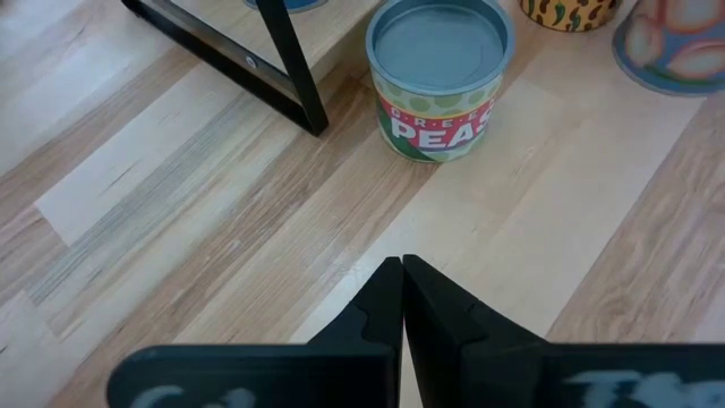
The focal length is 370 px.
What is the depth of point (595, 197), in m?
0.182
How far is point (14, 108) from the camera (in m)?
0.252
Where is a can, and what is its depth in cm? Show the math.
Pixel: (438, 41)
Endpoints: (374, 81), (501, 81)
Span in pixels = 501 - 374 = 127 px
Physical span ≈ 5.4 cm
Depth = focal length × physical span / span in pixels = 370 × 5.4 / 127 = 15.7 cm
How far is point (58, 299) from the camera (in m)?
0.194
